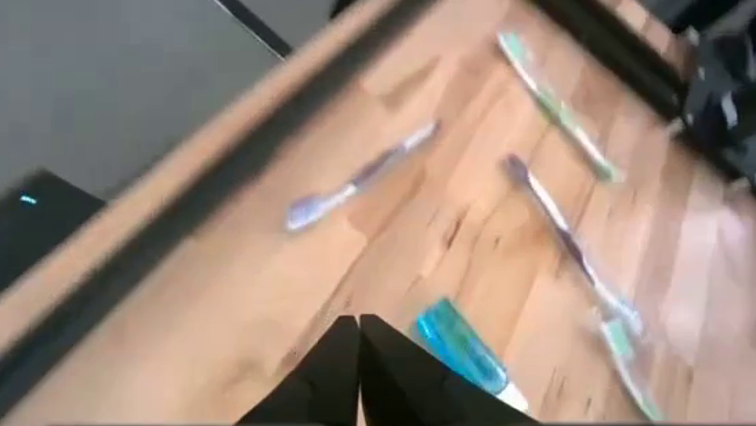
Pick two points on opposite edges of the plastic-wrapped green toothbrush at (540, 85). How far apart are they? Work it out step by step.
True size ~ 19.5 cm
Endpoints: (501, 34), (613, 181)
Size in the image = sqrt((613 - 501)**2 + (181 - 34)**2) = 185 px
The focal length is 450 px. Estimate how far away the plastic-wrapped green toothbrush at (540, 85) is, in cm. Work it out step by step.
Distance = focal length * true size / size in the image = 450 * 19.5 / 185 = 47.4 cm
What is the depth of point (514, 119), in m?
0.437
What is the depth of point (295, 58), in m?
0.363
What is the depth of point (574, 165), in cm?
44.5
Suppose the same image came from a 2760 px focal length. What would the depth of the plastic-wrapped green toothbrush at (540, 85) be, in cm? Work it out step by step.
Distance = focal length * true size / size in the image = 2760 * 19.5 / 185 = 290.9 cm
